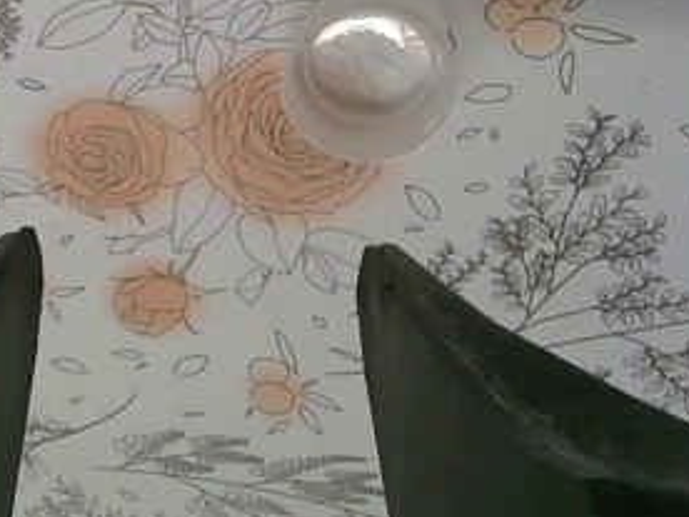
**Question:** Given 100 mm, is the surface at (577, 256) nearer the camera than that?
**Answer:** No

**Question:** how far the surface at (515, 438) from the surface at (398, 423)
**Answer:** Approximately 41 mm

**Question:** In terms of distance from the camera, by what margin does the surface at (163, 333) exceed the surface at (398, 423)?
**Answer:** Approximately 115 mm

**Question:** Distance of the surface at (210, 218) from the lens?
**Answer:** Approximately 215 mm

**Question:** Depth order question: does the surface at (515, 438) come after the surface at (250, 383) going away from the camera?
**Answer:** No

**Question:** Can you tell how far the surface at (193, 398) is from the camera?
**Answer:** Approximately 246 mm

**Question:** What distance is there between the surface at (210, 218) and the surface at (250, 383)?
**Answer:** Approximately 47 mm

